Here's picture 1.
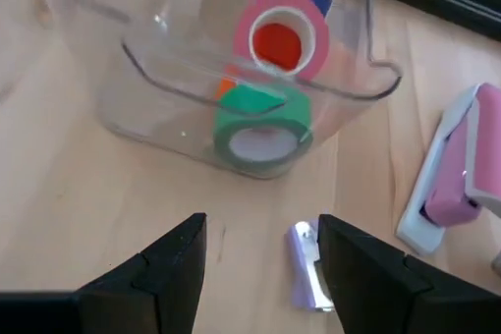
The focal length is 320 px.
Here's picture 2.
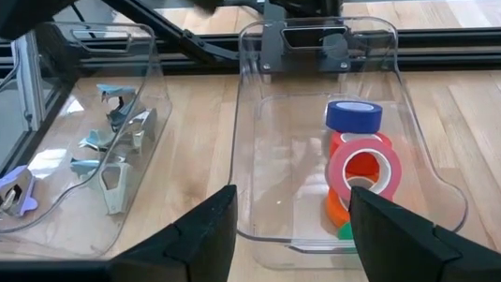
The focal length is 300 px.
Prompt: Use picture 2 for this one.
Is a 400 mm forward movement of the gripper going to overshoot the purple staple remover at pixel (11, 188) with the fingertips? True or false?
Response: True.

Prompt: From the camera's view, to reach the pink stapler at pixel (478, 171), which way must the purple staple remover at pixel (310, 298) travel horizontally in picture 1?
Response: Right.

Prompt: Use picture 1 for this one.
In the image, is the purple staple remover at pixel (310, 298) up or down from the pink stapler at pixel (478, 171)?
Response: Down.

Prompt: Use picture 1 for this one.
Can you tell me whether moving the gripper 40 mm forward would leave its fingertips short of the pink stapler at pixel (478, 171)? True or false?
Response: True.

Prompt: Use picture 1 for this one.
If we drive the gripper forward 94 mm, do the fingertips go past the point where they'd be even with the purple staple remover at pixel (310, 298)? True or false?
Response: True.

